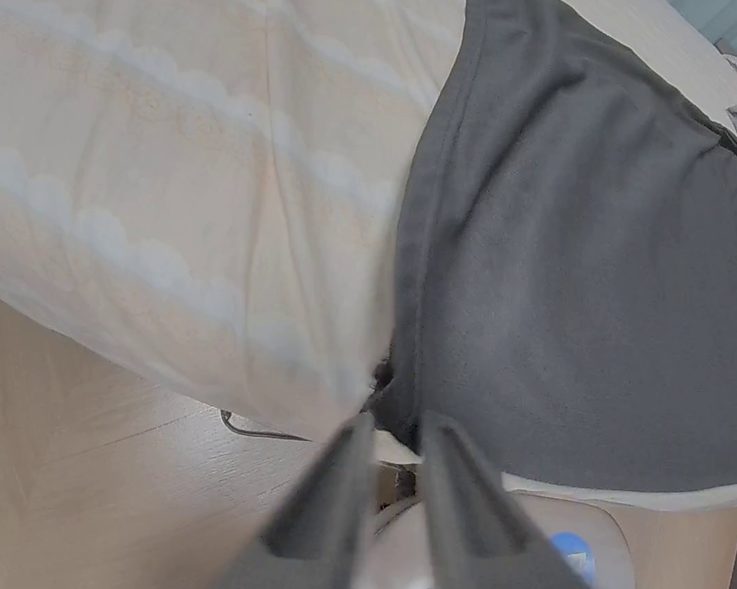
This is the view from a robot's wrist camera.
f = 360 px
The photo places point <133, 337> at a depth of 12.7 centimeters.
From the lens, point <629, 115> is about 23.0 centimeters away.
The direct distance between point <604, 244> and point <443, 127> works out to 10.8 centimeters.
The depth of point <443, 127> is 16.1 centimeters.
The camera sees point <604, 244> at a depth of 16.9 centimeters.
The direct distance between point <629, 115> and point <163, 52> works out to 33.5 centimeters.
